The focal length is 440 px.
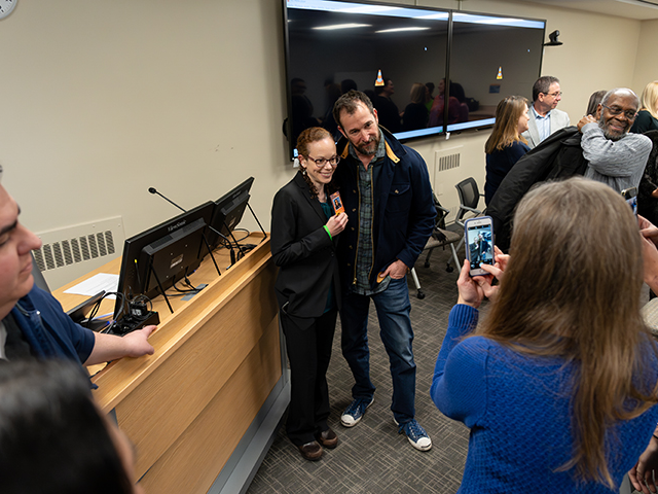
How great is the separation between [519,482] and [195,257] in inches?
56.9

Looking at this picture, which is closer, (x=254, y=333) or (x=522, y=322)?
(x=522, y=322)

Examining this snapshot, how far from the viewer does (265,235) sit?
2449 mm

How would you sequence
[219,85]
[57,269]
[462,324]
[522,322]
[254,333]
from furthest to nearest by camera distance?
[219,85] → [57,269] → [254,333] → [462,324] → [522,322]

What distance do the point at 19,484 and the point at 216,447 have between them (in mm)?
1605

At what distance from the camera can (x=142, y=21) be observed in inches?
104

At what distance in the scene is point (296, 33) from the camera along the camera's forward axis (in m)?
3.22

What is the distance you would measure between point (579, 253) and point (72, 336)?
3.78 ft

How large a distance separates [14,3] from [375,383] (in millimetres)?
2807

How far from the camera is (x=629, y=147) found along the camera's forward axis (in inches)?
79.1

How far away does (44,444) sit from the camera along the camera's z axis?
34cm

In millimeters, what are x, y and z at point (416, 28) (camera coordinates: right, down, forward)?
(829, -2060, 4143)

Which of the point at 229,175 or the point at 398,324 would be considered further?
the point at 229,175

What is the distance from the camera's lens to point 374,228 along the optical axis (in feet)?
6.58

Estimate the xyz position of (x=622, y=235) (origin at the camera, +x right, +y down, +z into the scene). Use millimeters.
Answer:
(511, -21, 767)

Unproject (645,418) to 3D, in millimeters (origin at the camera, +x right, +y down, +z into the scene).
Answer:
(600, 325, 837)

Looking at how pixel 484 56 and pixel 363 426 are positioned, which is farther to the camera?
pixel 484 56

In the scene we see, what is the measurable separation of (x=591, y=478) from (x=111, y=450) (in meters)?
0.83

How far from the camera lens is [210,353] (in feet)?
5.38

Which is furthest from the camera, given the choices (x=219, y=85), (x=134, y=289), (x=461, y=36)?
(x=461, y=36)

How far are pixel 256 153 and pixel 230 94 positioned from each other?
0.47 m

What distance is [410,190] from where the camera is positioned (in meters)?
1.99

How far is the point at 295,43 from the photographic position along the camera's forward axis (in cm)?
324
